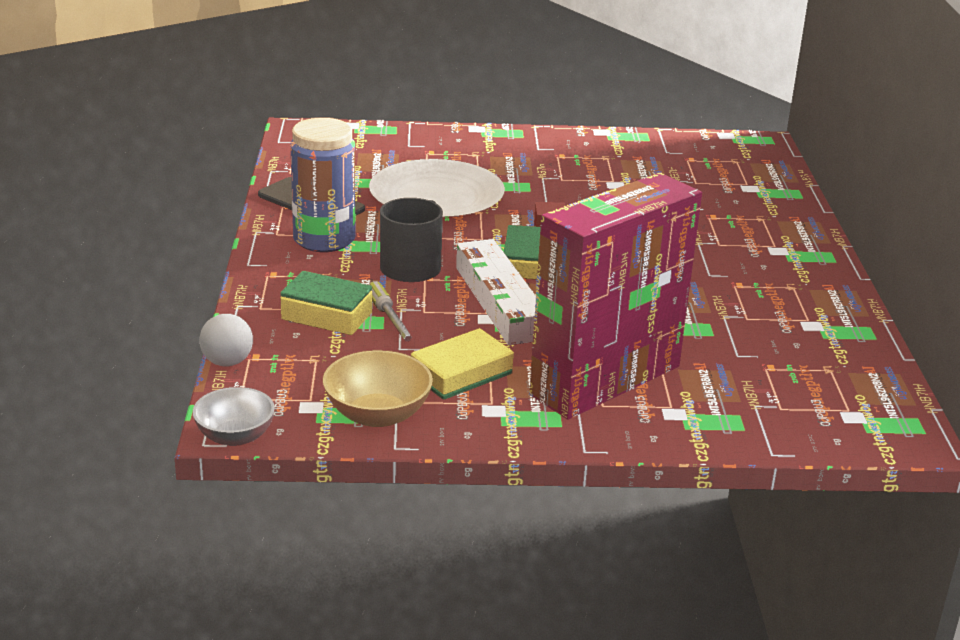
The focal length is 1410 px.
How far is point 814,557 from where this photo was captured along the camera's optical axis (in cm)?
198.1

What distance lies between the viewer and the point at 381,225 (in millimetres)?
1696

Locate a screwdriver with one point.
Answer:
(386,307)

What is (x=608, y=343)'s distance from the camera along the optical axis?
4.772ft

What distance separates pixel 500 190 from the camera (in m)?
1.905

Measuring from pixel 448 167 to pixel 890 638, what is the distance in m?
0.851

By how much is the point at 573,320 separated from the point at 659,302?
0.415 ft

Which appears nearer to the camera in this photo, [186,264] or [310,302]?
[310,302]

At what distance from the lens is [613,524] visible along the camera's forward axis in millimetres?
2461

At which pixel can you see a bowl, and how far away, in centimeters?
[377, 387], 148.7 centimeters

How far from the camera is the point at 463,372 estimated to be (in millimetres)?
1486

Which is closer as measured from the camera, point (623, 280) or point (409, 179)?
point (623, 280)

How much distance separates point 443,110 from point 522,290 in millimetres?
2538

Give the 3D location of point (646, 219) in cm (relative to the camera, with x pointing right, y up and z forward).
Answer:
(16.7, 10.1, 141.1)

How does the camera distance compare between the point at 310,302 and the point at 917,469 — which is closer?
the point at 917,469

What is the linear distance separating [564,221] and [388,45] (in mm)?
3298

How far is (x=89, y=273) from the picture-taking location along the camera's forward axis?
124.69 inches

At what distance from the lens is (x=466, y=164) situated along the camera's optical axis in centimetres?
197.5

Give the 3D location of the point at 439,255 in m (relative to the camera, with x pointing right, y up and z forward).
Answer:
(-0.049, 0.079, 1.716)
